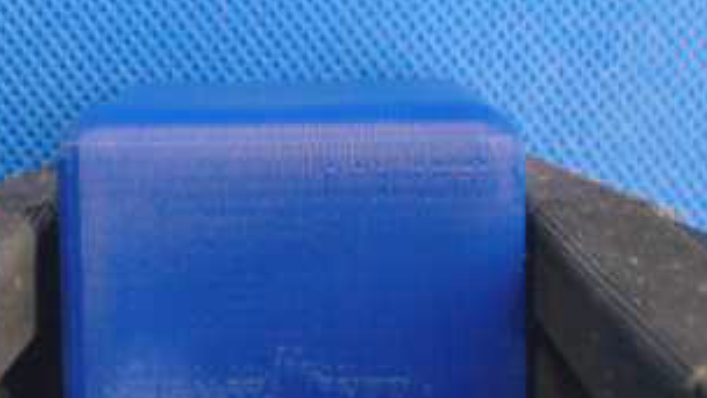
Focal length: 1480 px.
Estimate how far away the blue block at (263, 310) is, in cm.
13.2
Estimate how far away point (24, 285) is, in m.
0.133
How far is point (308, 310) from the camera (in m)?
0.131
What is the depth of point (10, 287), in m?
0.130
